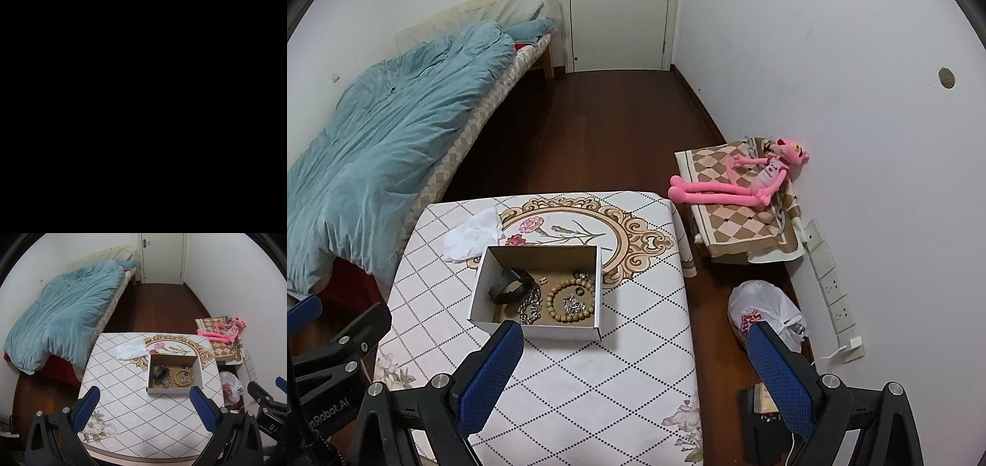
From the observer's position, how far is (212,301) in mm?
1060

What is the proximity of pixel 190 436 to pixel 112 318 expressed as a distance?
139.0cm

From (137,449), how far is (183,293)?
2.147m

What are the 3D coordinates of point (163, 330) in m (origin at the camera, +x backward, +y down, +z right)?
(-1.159, -0.267, 0.208)

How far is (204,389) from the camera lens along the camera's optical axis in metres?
0.353

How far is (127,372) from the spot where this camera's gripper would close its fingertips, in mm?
288

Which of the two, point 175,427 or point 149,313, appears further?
point 149,313

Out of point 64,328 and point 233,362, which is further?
point 233,362

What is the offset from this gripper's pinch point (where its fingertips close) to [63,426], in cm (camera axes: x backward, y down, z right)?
(8.6, 1.2, -5.2)

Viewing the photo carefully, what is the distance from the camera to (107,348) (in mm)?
479

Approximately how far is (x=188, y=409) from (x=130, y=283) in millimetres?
2480

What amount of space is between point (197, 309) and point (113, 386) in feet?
5.194

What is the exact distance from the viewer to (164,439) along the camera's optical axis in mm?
267

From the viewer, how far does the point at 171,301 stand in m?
1.509

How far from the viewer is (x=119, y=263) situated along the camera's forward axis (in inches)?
51.85

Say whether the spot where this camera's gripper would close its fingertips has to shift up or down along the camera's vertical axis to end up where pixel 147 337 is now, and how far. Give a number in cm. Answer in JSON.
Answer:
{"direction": "up", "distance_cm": 11.7}

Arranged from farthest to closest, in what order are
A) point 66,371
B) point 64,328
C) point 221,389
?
point 66,371, point 64,328, point 221,389

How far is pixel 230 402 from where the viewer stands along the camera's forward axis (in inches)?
23.53

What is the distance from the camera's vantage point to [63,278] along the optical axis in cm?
113.8

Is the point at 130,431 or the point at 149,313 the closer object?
the point at 130,431

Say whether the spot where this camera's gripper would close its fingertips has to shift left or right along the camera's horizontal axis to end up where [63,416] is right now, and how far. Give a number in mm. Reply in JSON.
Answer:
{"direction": "left", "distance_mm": 58}

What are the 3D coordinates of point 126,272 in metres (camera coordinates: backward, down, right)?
(-1.184, -1.113, -0.243)

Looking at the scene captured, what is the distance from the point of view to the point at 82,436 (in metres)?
0.261

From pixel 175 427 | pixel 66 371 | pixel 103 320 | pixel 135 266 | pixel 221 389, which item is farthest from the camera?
pixel 135 266

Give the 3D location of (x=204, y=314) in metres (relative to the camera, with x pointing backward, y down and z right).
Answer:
(-1.335, -0.581, 0.869)

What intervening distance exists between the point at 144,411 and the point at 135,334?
345 mm

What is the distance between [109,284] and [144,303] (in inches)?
33.54
